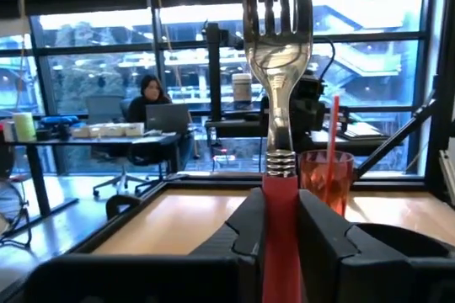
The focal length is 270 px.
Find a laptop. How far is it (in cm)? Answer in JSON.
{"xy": [167, 116], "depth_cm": 235.3}
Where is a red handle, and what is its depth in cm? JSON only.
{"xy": [281, 285], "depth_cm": 9.6}
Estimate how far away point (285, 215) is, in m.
0.094
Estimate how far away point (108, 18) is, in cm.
326.9
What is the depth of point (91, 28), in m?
3.302
